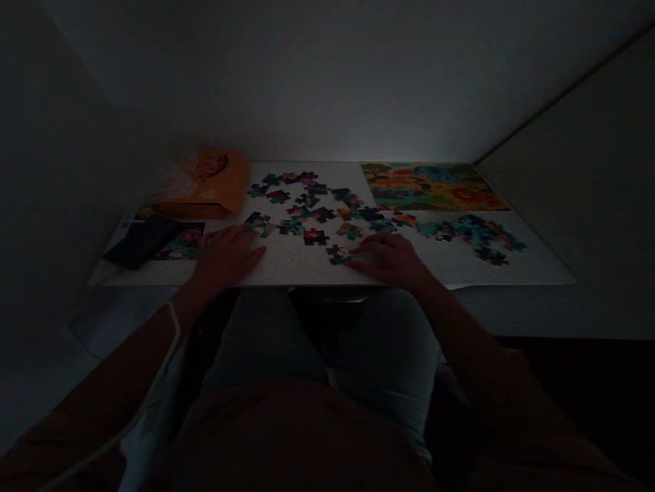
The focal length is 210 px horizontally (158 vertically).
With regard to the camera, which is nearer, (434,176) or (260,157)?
(260,157)

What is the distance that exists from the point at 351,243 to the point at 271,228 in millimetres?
169

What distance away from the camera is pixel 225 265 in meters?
0.33

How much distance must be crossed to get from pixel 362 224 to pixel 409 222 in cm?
10.6

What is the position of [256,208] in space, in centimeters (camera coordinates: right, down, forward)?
(-15.9, -11.0, 44.9)

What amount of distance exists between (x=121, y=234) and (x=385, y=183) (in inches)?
24.57

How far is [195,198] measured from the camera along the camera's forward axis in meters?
0.36

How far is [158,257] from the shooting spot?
0.33 metres

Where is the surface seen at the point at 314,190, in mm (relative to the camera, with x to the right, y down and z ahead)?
(-34, -178, 517)

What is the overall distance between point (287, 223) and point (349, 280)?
0.634 ft

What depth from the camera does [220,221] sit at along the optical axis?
1.339 feet

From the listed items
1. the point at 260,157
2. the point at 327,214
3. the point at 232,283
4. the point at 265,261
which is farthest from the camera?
the point at 260,157

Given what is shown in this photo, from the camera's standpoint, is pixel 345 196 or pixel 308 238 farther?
pixel 345 196

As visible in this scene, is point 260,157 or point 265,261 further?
point 260,157

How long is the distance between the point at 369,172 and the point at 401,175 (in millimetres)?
81

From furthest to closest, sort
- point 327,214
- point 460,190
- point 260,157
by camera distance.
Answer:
point 460,190
point 260,157
point 327,214

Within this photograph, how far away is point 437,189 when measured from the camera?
60.4 centimetres

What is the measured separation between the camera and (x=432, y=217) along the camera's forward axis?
54.3 cm

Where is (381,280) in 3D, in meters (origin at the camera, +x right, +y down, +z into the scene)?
(0.089, 0.080, 0.409)

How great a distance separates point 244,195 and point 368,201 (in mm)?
290

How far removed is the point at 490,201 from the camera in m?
0.61

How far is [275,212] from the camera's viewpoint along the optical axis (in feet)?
1.49

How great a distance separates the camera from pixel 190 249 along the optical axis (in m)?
0.36
